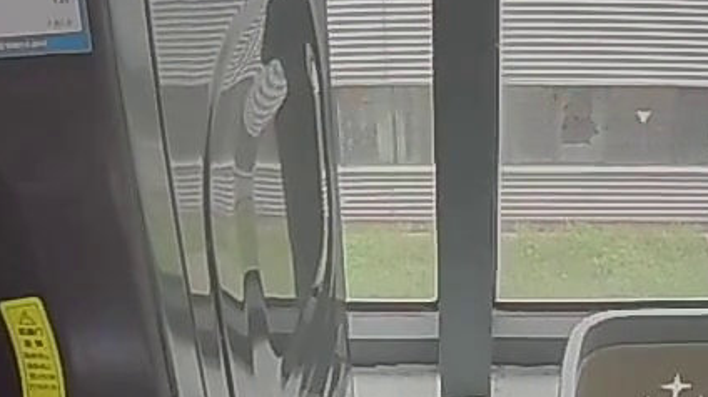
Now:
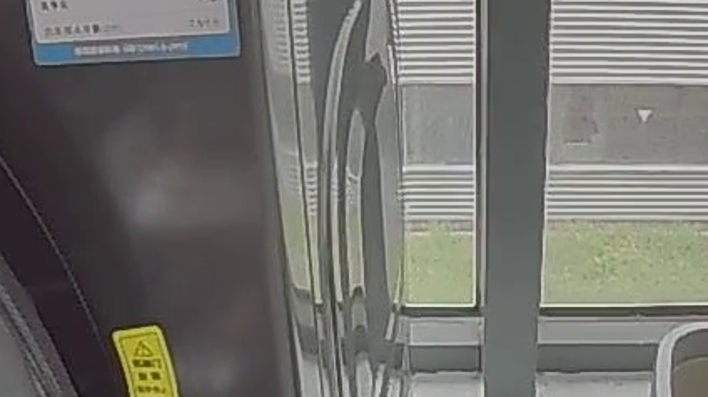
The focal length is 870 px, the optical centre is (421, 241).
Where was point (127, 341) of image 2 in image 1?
[12, 311]
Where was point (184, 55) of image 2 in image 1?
[44, 53]
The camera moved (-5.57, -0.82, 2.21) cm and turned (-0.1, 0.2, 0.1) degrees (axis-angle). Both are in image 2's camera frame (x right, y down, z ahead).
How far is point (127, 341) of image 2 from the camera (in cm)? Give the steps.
In image 1: (12, 311)
Lens distortion: too large to triangulate
Depth by eye ≈ 29.4 cm
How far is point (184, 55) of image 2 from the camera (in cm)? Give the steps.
In image 1: (44, 53)
Lens distortion: too large to triangulate
Depth by eye ≈ 24.9 cm
